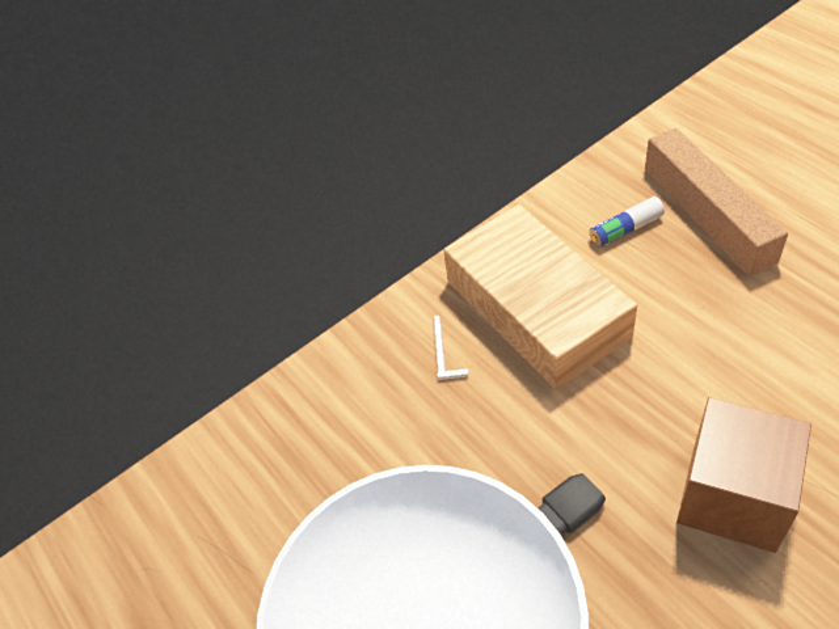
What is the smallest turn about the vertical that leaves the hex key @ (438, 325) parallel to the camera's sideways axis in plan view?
About 87 deg.

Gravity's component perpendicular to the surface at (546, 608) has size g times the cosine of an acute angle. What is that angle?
About 45 deg.

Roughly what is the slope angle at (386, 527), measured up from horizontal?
About 43 deg.

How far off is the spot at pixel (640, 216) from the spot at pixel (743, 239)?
About 0.067 metres.

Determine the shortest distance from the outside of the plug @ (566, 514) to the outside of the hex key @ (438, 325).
About 0.087 metres.

